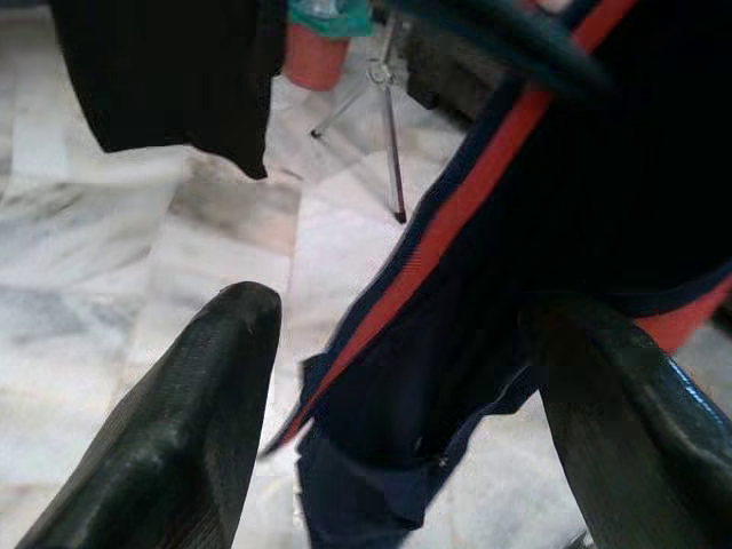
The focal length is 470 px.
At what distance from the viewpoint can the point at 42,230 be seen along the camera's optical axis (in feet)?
3.015

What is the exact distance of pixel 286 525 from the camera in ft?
2.327

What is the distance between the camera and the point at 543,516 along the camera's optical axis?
0.796 metres

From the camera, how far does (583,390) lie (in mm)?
74

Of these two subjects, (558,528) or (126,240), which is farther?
(126,240)

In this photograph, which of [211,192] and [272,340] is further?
[211,192]

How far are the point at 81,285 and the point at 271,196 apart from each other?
1.481 feet

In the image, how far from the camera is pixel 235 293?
8.9cm

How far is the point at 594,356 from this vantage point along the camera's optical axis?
0.072 meters

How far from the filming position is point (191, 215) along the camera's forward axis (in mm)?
1023

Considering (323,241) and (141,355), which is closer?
(141,355)

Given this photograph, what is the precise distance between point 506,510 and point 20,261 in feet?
3.286

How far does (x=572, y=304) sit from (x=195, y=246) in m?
0.982

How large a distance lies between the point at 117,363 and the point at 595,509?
0.875 metres

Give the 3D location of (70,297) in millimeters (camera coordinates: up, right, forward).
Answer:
(-44, -555, 849)

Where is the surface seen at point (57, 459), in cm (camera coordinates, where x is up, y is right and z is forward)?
(-28.0, -47.2, 69.3)

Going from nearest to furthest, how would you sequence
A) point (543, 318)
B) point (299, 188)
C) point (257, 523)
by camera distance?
point (543, 318)
point (257, 523)
point (299, 188)

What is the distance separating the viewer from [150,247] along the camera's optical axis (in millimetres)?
948

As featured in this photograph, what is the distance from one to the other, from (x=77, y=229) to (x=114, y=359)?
0.317 m

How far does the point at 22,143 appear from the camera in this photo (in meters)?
1.044

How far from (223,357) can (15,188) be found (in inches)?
46.16

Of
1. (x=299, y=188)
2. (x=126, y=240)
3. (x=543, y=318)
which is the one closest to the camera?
(x=543, y=318)

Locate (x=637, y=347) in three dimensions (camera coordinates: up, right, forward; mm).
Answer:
(-11, 40, 68)
